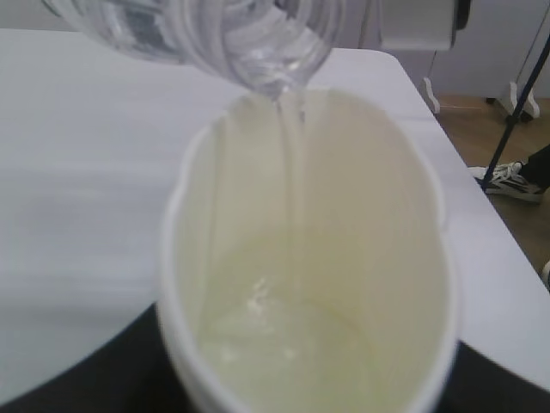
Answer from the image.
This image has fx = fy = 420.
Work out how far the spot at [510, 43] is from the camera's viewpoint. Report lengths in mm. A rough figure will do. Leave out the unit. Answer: 1891
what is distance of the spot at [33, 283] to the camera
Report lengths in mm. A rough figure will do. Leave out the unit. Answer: 204
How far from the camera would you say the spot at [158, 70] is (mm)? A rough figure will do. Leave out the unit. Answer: 401
